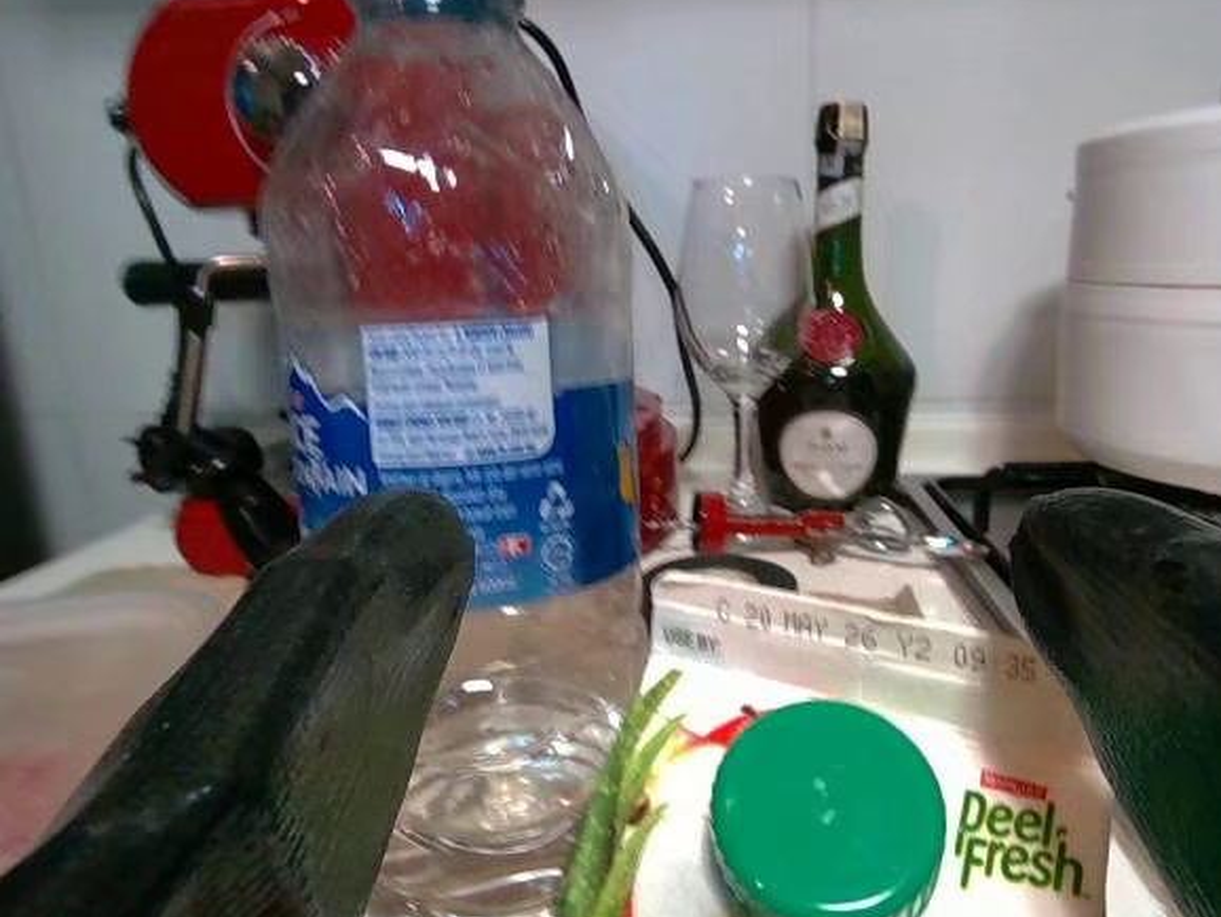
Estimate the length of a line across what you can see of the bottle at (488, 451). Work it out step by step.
Actual span ≈ 5.5 cm
Opposite edges: (297, 478), (632, 432)
Span in pixels = √((632 - 297)² + (478 - 432)²) = 338 px
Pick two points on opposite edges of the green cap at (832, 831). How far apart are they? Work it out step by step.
Actual span ≈ 2.6 cm
Opposite edges: (712, 831), (943, 831)
Span in pixels = 943 - 712 = 231 px
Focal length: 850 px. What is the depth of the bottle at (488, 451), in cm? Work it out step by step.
Depth = focal length · actual span / span in pixels = 850 · 5.5 / 338 = 13.8 cm
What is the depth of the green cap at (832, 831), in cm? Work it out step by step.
Depth = focal length · actual span / span in pixels = 850 · 2.6 / 231 = 9.6 cm
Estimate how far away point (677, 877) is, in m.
0.11
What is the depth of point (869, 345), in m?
0.49
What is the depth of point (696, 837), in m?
0.11
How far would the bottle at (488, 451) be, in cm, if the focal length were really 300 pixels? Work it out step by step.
Depth = focal length · actual span / span in pixels = 300 · 5.5 / 338 = 4.9 cm
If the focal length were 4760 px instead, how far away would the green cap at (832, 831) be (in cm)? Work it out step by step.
Depth = focal length · actual span / span in pixels = 4760 · 2.6 / 231 = 53.6 cm
